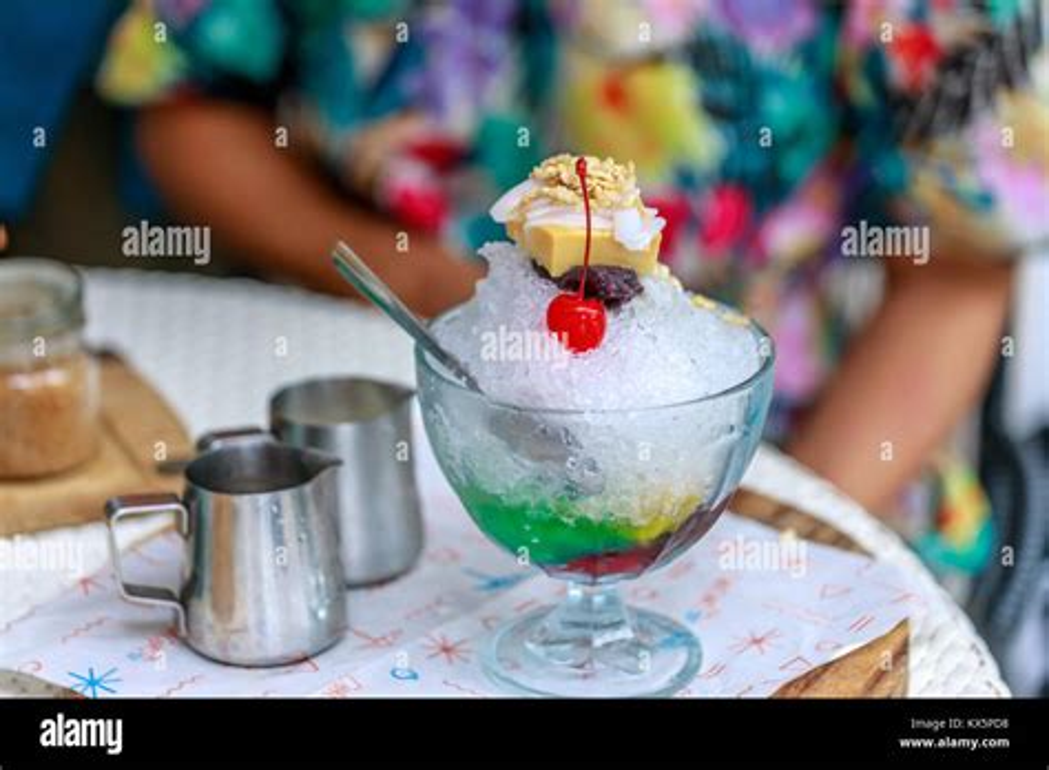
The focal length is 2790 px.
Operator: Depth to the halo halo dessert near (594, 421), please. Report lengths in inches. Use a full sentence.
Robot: The range from the camera to the halo halo dessert near (594, 421) is 37.5 inches.
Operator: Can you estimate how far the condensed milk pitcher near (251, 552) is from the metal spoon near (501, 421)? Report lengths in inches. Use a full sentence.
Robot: The direct distance between the metal spoon near (501, 421) and the condensed milk pitcher near (251, 552) works out to 4.5 inches.
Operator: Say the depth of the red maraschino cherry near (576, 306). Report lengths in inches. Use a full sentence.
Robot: The camera is separated from the red maraschino cherry near (576, 306) by 38.1 inches.
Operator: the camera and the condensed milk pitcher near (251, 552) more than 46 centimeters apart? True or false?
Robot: True
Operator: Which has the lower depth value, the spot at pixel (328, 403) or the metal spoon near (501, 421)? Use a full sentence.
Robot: When the spot at pixel (328, 403) and the metal spoon near (501, 421) are compared by distance to the camera, the closer is the metal spoon near (501, 421).
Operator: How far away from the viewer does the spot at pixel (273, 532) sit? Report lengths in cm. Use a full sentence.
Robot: The range from the camera to the spot at pixel (273, 532) is 101.5 centimeters.
